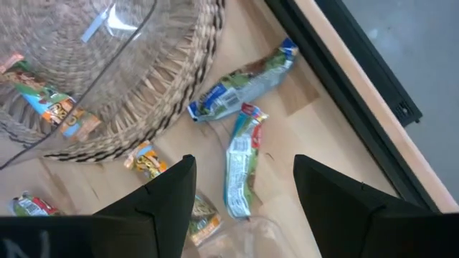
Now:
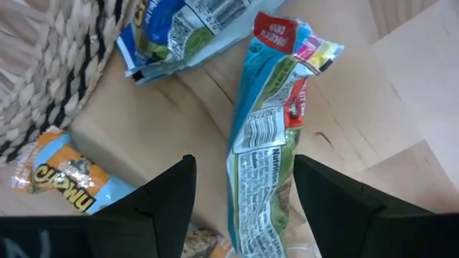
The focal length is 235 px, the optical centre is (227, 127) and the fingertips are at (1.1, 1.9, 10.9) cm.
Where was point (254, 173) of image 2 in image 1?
[237, 164]
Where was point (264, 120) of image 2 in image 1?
[242, 141]
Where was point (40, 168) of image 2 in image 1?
[140, 157]
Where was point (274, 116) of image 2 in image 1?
[246, 140]
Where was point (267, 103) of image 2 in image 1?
[243, 133]
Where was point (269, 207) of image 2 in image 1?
[243, 186]
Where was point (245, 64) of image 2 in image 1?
[236, 119]
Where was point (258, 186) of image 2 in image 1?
[238, 171]
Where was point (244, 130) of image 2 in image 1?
[234, 143]
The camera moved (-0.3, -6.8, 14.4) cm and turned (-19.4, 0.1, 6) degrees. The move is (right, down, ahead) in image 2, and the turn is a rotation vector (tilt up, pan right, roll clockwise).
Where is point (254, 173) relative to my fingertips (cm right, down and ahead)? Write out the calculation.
In image 1: (237, 164)
Lens distortion: small
Without the rotation = (237, 164) rotated by (19.4, -0.1, -6) degrees = (236, 83)
Parallax in y = 83 − 173 = -90 px
Pixels from centre = 83 − 127 = -44 px
Depth = (focal length × move down − pixels from centre × move ahead) ÷ parallax = (235 × (-6.8) − (-44) × 14.4) ÷ (-90) = (-1598 − (-633.6)) ÷ (-90) = -964.4 ÷ (-90) = 10.7 cm
Right of the camera = (x − centre x) × depth ÷ focal length = (254 − 227) × 10.7 ÷ 235 = 1.2 cm
Down from the camera = (y − centre y) × depth ÷ focal length = (173 − 127) × 10.7 ÷ 235 = 2.1 cm
From the fingertips = (right, down, depth) − fingertips = (1.2, 2.1, 10.7) − (1.1, 1.9, 10.9) = (0.1, 0.2, -0.2) cm
Between the fingers? yes
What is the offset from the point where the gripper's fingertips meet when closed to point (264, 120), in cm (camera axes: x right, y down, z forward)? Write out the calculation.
In image 1: (242, 141)
Lens distortion: small
Without the rotation = (242, 141) rotated by (19.4, -0.1, -6) degrees = (239, 58)
Parallax in y = 58 − 120 = -62 px
Pixels from centre = 58 − 127 = -69 px
Depth = (focal length × move down − pixels from centre × move ahead) ÷ parallax = (235 × (-6.8) − (-69) × 14.4) ÷ (-62) = (-1598 − (-993.6)) ÷ (-62) = -604.4 ÷ (-62) = 9.7 cm
Right of the camera = (x − centre x) × depth ÷ focal length = (264 − 227) × 9.7 ÷ 235 = 1.5 cm
Down from the camera = (y − centre y) × depth ÷ focal length = (120 − 127) × 9.7 ÷ 235 = -0.3 cm
From the fingertips = (right, down, depth) − fingertips = (1.5, -0.3, 9.7) − (1.1, 1.9, 10.9) = (0.4, -2.2, -1.2) cm
Between the fingers? no
